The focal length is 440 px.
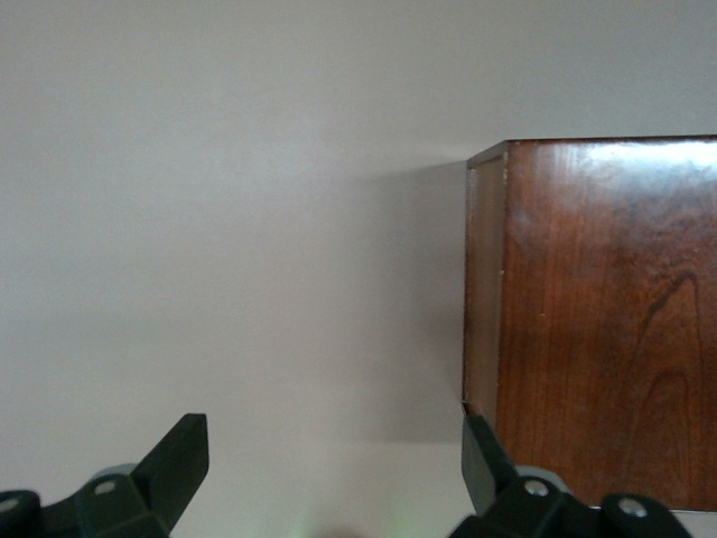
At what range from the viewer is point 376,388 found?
0.633m

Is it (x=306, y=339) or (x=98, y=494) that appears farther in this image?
(x=306, y=339)

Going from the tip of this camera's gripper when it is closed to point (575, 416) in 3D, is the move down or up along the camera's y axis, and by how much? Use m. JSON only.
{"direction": "down", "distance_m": 0.069}

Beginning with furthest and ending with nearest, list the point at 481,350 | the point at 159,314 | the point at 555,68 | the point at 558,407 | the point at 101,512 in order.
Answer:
the point at 159,314 > the point at 555,68 > the point at 481,350 > the point at 558,407 > the point at 101,512

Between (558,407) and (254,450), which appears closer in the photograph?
(558,407)

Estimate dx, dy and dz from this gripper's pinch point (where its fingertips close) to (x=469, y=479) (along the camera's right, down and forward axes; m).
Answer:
(0.045, 0.004, -0.024)

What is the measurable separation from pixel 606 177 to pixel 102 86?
632 millimetres

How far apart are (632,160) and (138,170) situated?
59.7 cm

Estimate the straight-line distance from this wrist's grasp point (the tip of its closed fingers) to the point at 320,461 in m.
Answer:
0.547

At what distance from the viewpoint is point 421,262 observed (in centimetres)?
59.7

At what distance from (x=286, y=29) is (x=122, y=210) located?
0.338 m

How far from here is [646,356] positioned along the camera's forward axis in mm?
383

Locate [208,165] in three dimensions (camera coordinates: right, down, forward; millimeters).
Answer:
(-212, -150, 598)

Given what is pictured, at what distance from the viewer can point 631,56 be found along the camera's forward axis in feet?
1.748

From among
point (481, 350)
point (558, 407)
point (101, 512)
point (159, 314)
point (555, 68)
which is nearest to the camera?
point (101, 512)

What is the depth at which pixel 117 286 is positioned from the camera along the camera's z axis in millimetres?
639

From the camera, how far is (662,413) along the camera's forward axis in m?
0.391

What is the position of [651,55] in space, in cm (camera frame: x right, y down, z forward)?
(35.7, -26.9, 53.1)

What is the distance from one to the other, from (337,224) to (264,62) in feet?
0.765

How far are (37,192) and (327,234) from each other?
429 millimetres

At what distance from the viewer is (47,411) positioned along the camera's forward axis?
0.684m

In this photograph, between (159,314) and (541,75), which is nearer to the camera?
(541,75)

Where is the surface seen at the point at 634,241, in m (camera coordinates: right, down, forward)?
(0.233, -0.028, 0.368)

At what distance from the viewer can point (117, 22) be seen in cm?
57.5

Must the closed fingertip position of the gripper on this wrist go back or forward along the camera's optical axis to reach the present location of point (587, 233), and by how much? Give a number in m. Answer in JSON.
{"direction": "forward", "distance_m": 0.205}

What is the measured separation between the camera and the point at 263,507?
683 millimetres

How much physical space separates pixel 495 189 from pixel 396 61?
258mm
